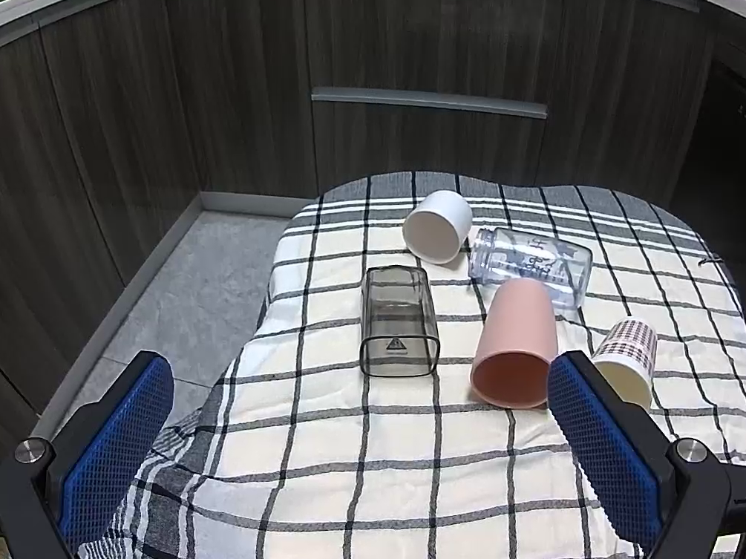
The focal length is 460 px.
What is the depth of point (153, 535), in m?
0.237
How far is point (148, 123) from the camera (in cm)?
107.4
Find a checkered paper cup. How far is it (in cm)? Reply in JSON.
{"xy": [629, 361], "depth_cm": 31.3}
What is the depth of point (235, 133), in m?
1.254
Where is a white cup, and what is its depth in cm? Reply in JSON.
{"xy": [438, 227], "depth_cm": 49.6}
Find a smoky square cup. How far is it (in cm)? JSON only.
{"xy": [397, 331], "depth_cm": 44.0}
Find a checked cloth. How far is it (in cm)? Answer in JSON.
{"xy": [366, 465], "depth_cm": 32.7}
